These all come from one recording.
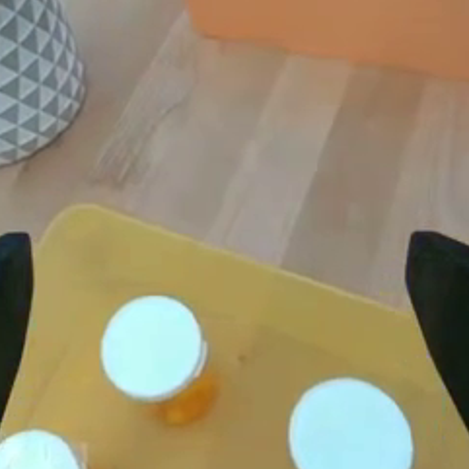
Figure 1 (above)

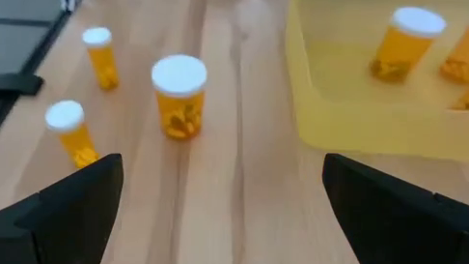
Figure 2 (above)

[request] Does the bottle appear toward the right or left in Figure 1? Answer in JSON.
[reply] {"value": "left"}
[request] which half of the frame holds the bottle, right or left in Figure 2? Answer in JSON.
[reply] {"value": "right"}
